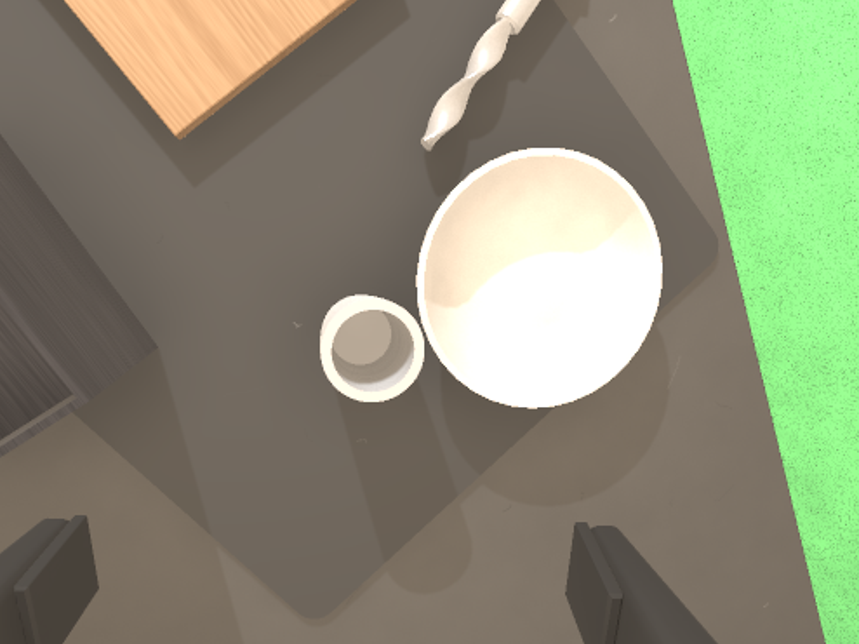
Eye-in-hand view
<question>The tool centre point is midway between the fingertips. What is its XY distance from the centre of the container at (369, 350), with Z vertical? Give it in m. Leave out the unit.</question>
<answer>0.03</answer>
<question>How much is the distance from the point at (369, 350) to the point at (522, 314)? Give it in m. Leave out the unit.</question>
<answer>0.07</answer>
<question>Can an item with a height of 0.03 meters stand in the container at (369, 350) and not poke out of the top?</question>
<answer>Yes.</answer>
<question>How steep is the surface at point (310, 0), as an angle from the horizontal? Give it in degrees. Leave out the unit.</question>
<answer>0</answer>
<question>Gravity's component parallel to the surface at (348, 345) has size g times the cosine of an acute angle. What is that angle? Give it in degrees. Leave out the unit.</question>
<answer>90</answer>
